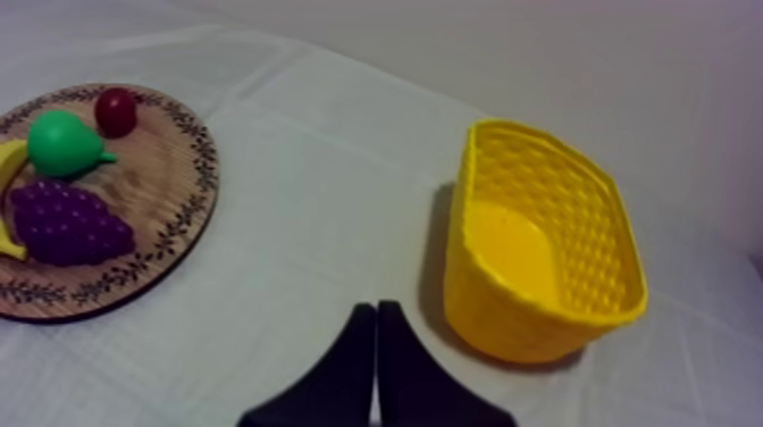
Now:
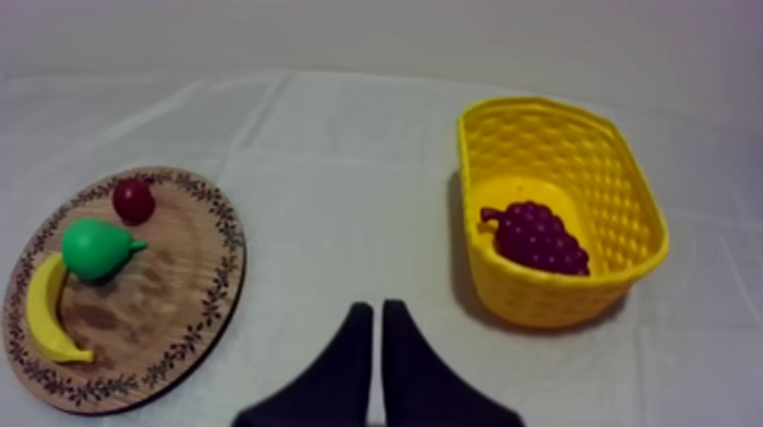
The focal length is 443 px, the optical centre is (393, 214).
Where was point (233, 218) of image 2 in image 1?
[213, 160]
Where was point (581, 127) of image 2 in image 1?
[580, 176]
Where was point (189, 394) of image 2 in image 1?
[116, 325]
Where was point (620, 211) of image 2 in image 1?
[599, 266]
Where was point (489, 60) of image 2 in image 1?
[502, 93]
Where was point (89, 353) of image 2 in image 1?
[21, 250]
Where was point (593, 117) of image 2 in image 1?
[594, 170]
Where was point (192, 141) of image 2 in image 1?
[192, 76]
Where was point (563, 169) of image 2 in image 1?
[550, 213]
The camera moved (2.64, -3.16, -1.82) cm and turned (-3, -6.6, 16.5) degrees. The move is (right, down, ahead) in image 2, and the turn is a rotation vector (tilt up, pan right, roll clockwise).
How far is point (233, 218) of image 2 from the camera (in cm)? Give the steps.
In image 1: (213, 160)
Lens distortion: too large to triangulate
Depth ≈ 42.7 cm
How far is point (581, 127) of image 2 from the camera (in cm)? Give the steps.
In image 1: (580, 176)
Lens distortion: too large to triangulate
Depth ≈ 42.3 cm
